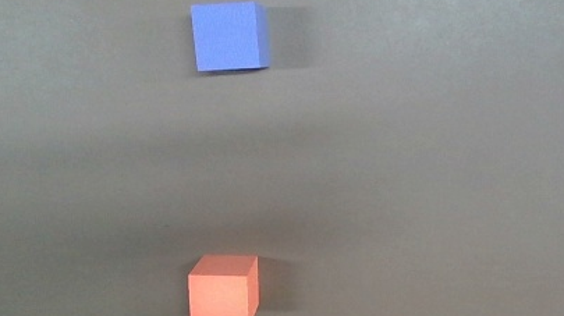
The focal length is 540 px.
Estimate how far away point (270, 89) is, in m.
0.566
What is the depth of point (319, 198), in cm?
59.4
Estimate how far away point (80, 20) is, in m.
0.552
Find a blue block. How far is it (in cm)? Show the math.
Location: (229, 29)
Endpoints: (228, 4), (232, 70)
Size in pixels = sqrt((232 - 228)^2 + (70 - 4)^2) = 66 px
Physical size: about 6.0 cm
Distance = focal length * physical size / size in pixels = 540 * 6.0 / 66 = 49.1 cm
